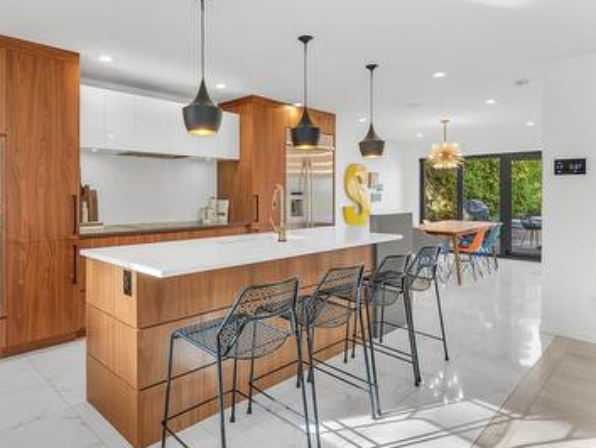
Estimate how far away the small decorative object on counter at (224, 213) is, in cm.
532.0
